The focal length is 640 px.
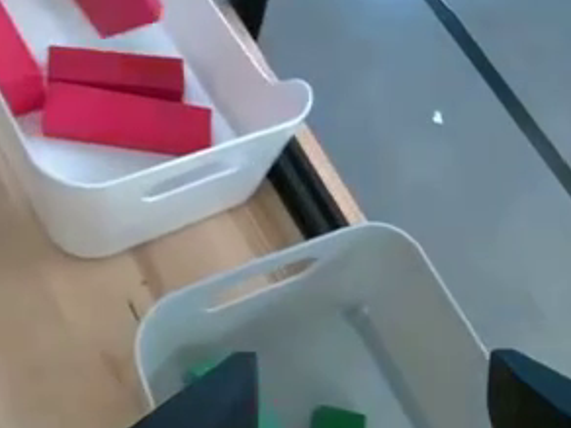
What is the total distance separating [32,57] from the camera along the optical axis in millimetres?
362

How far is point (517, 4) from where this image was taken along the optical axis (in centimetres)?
229.6

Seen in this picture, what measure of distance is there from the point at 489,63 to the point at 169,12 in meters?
1.85

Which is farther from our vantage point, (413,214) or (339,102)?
(339,102)

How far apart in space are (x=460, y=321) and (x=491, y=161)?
1.64 meters

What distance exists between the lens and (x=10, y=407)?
28.6cm

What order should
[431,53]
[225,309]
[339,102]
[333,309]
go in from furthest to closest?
1. [431,53]
2. [339,102]
3. [333,309]
4. [225,309]

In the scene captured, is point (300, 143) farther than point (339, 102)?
No

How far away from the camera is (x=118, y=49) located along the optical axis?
41.2 centimetres

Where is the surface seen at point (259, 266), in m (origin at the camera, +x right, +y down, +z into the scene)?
(-0.011, 0.023, 0.273)

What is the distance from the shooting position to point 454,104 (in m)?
1.91

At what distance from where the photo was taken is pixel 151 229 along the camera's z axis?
13.22 inches

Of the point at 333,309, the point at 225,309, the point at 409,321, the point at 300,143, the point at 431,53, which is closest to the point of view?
the point at 225,309

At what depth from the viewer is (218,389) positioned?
88mm

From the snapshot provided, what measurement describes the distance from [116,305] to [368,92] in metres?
1.58

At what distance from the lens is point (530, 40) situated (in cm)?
221.4

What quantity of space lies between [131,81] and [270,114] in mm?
88

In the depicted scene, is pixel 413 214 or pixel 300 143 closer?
pixel 300 143

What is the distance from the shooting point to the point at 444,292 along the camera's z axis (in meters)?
0.29

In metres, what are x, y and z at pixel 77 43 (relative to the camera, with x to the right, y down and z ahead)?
(-0.127, -0.104, 0.405)

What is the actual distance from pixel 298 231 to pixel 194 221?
62mm

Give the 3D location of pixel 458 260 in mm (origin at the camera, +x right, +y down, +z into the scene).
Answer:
(447, 122, 1602)

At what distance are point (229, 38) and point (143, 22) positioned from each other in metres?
0.07
